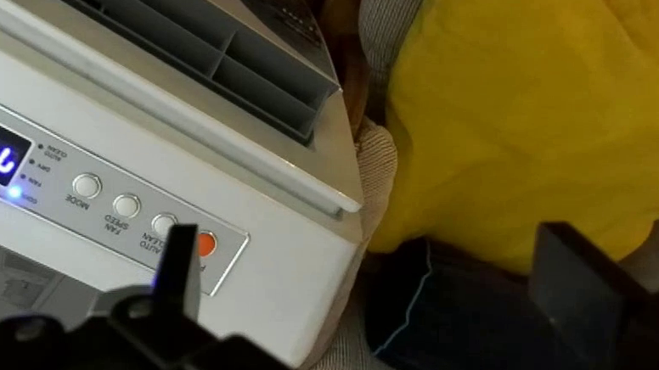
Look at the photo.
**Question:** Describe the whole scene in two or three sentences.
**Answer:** A white appliance with a vent and a panel of buttons sits on the left, beside some grey-beige ribbed fabric. A large piece of bright yellow fabric fills much of the right side, with a dark item below it. Dark, blurry gripper parts show along the bottom edge.

**Question:** Give me the depth of the control panel near column 54, row 163. A rough figure will do.
**Answer:** About 13 inches

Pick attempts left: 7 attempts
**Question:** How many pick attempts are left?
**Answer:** 7 attempts

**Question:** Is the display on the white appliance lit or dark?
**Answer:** Lit

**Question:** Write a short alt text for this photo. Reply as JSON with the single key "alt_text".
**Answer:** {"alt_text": "A white appliance with a button panel next to bright yellow fabric, seen past a dark gripper"}

